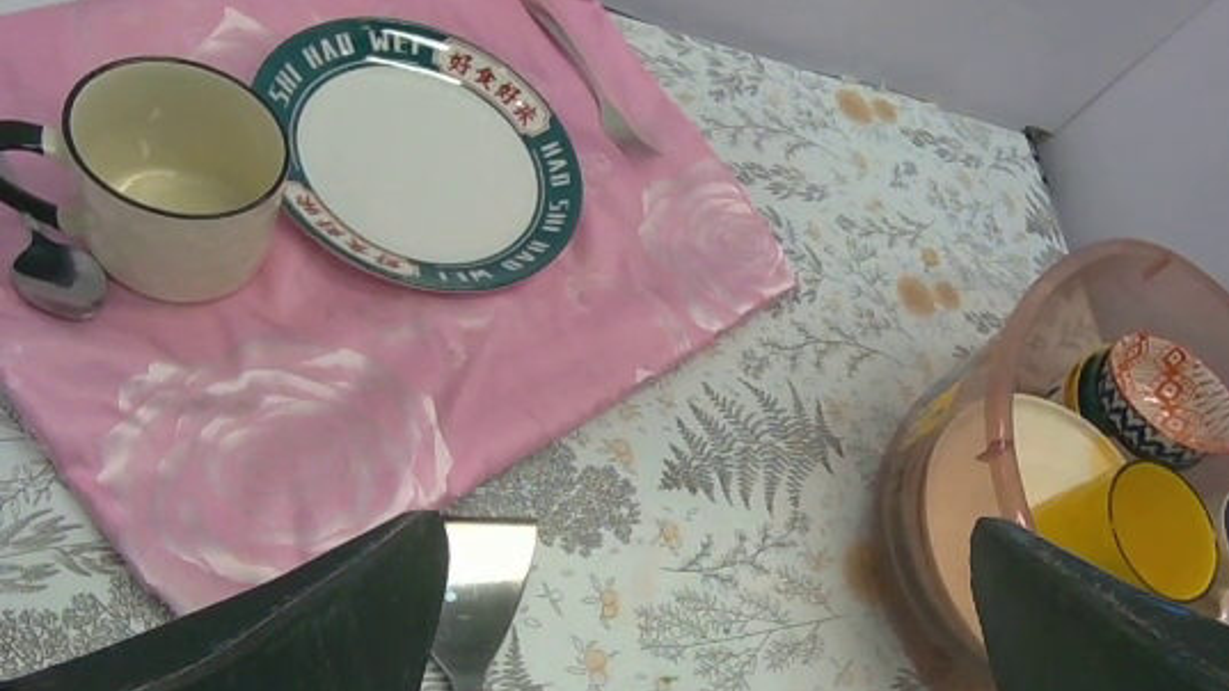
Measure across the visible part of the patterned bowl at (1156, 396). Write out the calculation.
Physical size: about 11.0 cm
Edges: (1102, 355), (1222, 451)
Size in the image = sqrt((1222 - 1102)^2 + (451 - 355)^2) = 154 px
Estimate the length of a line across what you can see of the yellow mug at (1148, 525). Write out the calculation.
Physical size: about 9.6 cm
Edges: (1074, 488), (1219, 560)
Size in the image = sqrt((1219 - 1074)^2 + (560 - 488)^2) = 162 px
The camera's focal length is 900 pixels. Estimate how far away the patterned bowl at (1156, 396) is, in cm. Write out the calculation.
Distance = focal length * physical size / size in the image = 900 * 11.0 / 154 = 64.3 cm
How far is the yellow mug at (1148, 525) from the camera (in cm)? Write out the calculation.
Distance = focal length * physical size / size in the image = 900 * 9.6 / 162 = 53.3 cm
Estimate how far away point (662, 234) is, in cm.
63.1
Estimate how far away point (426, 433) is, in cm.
46.9
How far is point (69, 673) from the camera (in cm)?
7.9
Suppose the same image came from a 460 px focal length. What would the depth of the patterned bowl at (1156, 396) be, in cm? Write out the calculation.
Distance = focal length * physical size / size in the image = 460 * 11.0 / 154 = 32.9 cm
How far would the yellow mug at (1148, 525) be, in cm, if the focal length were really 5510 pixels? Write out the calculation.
Distance = focal length * physical size / size in the image = 5510 * 9.6 / 162 = 326.5 cm
